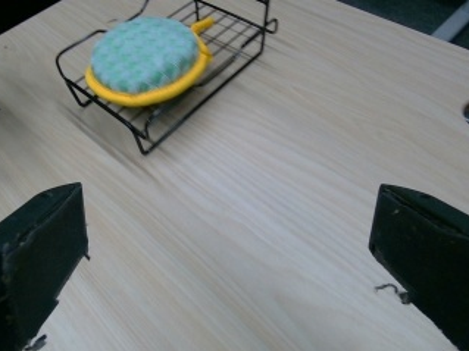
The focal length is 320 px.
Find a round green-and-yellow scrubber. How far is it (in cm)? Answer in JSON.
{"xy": [150, 55], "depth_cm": 30.1}
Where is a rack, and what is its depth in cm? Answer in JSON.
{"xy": [235, 35], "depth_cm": 40.5}
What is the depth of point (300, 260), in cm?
25.5
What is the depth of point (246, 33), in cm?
40.7
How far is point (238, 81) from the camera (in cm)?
36.4
